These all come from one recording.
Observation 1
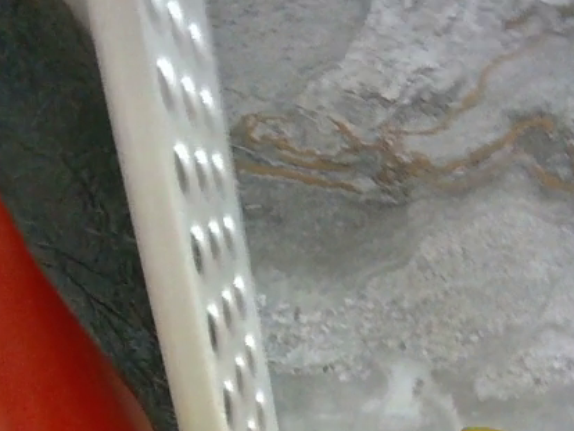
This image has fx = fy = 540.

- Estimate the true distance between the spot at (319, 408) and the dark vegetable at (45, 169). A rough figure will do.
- It's about 94 mm.
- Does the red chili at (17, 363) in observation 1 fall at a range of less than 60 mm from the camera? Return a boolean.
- false
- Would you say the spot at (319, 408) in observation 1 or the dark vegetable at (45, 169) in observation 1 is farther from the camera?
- Looks like the spot at (319, 408) in observation 1.
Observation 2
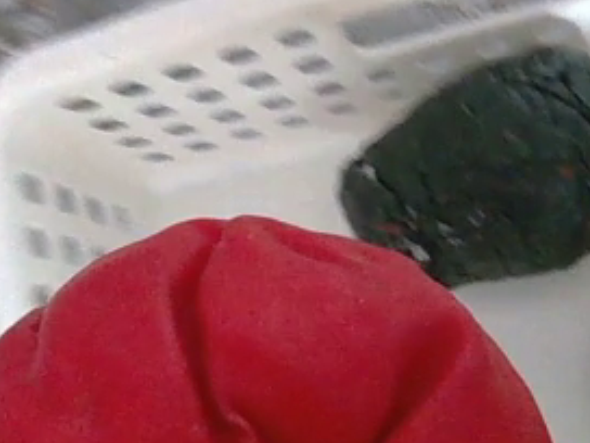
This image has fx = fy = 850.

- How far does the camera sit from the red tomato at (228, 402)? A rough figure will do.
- Close to 69 mm.
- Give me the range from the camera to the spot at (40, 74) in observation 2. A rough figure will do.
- Somewhere near 209 mm.
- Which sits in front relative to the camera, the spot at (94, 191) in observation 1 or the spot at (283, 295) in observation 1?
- That's the spot at (94, 191) in observation 1.
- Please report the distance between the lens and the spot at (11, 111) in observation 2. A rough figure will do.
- The spot at (11, 111) in observation 2 sits about 211 mm away.
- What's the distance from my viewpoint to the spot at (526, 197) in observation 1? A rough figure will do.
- Somewhere near 141 mm.
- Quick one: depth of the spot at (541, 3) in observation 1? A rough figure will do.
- It's roughly 137 mm from the lens.
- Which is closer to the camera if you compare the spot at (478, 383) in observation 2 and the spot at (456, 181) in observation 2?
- the spot at (478, 383) in observation 2
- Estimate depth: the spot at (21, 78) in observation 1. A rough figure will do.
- Depth: 126 mm.
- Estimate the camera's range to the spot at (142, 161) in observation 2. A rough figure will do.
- It's about 262 mm away.
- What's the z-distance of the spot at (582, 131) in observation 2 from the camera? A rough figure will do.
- About 196 mm from the camera.
